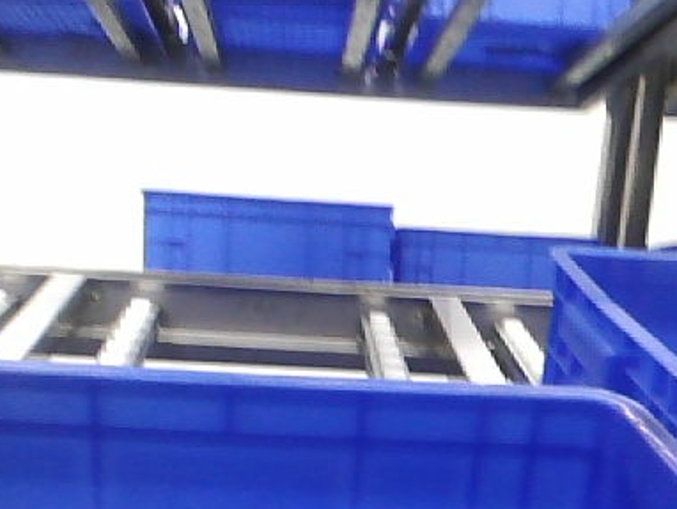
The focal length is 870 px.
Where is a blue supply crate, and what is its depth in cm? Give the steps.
Location: (240, 236)
Edges: (145, 230), (391, 246)
Size in the image = √((391 - 145)² + (246 - 230)²) = 247 px
True size ≈ 42.5 cm
Distance from the camera = focal length × true size / size in the image = 870 × 42.5 / 247 = 149.7 cm
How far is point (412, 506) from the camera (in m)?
0.48
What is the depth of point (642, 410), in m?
0.45
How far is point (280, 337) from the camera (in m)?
1.16
